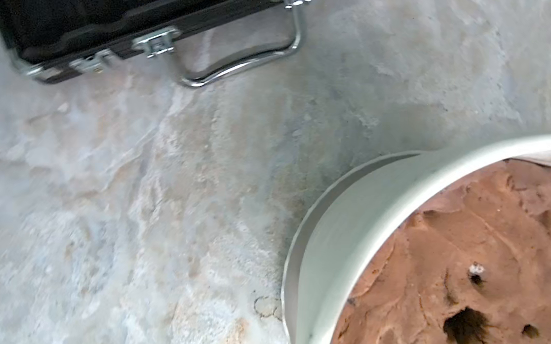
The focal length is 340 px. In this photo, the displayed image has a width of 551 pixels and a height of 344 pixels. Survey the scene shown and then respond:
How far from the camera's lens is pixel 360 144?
286mm

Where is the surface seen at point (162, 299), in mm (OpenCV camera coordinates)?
(-91, 100, 294)

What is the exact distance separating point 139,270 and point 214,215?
0.074 meters

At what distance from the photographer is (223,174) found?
29.3 centimetres

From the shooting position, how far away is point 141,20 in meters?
0.260

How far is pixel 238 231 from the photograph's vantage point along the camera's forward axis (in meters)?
0.292

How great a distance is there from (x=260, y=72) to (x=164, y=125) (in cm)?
8.7

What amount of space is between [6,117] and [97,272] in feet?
0.437

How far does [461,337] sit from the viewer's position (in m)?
0.179

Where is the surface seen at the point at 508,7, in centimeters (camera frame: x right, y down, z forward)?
(20.0, -13.2, 28.0)

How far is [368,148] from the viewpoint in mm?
286

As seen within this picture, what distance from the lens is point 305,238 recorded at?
11.26 inches

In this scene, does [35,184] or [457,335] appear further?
[35,184]

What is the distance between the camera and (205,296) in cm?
29.3

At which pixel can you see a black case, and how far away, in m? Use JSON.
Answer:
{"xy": [45, 18], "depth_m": 0.283}

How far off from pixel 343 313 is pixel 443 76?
210 mm

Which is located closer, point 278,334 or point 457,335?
point 457,335

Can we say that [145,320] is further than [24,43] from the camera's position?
Yes
